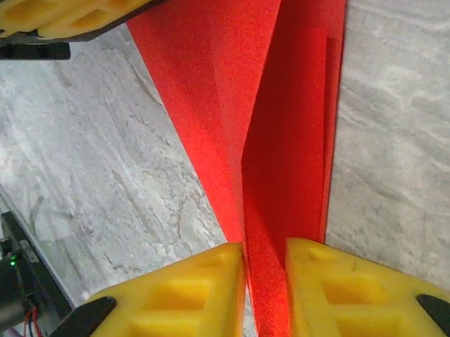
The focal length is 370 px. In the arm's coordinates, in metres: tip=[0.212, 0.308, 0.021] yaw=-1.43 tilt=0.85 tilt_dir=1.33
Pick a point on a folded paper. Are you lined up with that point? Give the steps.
Folded paper: pixel (286, 101)
Spot straight below the gripper: (273, 254)
Error right in the image ~ 0.004 m
Error up in the image ~ 0.041 m
Image right, in the arm's axes = (cos(yaw), sin(yaw)) = (cos(-1.43), sin(-1.43)) = (0.140, -0.990)
Image up, in the arm's axes = (-sin(yaw), cos(yaw)) = (0.990, 0.140)
Move = error right * image right + error up * image up = 0.004 * (0.140, -0.990) + 0.041 * (0.990, 0.140) = (0.041, 0.002) m
Target = tip + move = (0.212, 0.308) + (0.041, 0.002) = (0.253, 0.310) m
Length of the move = sqrt(0.041**2 + 0.002**2) = 0.041 m
Lined up (within 0.02 m)? 0.041 >= 0.02, so no
